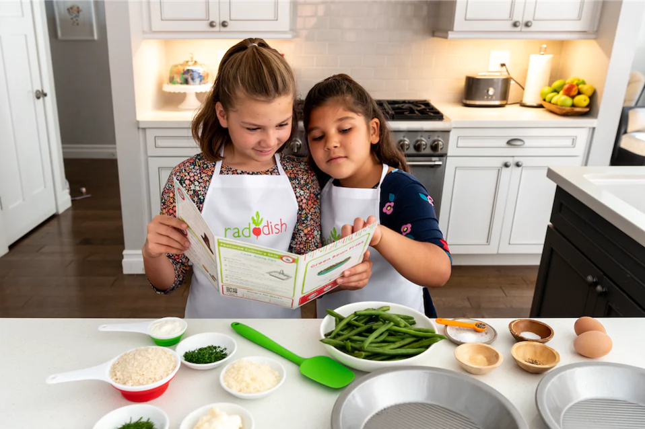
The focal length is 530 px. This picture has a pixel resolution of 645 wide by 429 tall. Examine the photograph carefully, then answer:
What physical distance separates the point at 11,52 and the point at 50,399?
11.1 feet

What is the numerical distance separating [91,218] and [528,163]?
3265mm

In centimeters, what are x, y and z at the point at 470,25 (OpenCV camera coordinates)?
(88, -113, 318)

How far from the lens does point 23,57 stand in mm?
3756

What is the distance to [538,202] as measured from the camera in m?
3.40

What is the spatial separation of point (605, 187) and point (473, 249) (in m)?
1.47

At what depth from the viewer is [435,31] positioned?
11.3 feet

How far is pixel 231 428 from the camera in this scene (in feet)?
2.96

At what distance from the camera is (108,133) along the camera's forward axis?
5832mm

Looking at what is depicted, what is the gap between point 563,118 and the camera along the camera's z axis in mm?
3307

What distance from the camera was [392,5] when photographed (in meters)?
3.46

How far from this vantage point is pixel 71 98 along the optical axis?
569 centimetres

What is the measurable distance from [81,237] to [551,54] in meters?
3.54

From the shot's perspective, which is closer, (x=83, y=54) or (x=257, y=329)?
(x=257, y=329)

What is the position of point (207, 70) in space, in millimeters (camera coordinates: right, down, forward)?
(-739, -925, 3422)

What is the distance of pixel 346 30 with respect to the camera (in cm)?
350

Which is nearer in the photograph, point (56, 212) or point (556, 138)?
point (556, 138)

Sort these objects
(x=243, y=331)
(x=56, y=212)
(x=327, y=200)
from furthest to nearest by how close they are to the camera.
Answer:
(x=56, y=212) → (x=327, y=200) → (x=243, y=331)

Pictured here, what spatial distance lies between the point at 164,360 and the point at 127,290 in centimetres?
229

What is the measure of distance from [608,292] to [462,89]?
216cm

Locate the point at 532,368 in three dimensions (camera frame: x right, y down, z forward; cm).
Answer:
(43, 32, 109)

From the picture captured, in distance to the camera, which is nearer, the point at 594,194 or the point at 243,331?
the point at 243,331

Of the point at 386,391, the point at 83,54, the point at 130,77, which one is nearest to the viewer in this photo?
the point at 386,391
